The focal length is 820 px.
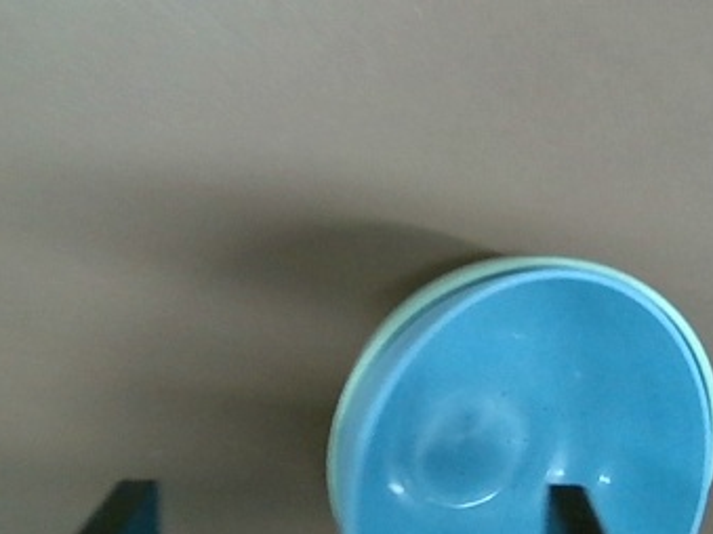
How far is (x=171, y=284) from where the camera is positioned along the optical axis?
0.299 m

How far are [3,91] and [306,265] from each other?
0.119 metres

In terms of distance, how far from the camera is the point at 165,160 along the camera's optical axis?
0.944 ft

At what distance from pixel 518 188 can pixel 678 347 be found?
0.083 metres

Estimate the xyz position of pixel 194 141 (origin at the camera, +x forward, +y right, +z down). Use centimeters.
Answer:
(28.7, -5.6, -4.4)

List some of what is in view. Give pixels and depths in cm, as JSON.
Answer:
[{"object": "pale sage-green matte bowl", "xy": [409, 307], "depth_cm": 25.4}]

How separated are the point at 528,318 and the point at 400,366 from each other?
67 mm

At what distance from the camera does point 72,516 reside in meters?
0.318

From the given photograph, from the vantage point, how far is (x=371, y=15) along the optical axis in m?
0.282

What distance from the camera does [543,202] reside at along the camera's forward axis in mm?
304

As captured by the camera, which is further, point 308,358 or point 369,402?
point 308,358

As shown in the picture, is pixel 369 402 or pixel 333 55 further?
pixel 333 55

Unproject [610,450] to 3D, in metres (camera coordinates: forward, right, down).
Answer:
(0.295, 0.092, 0.066)

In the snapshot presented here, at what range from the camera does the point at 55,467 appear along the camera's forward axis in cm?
31.2

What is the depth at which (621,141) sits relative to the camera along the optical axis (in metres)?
0.301

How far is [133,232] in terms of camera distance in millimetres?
293

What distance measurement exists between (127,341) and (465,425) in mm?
127

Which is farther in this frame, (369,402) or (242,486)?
(242,486)
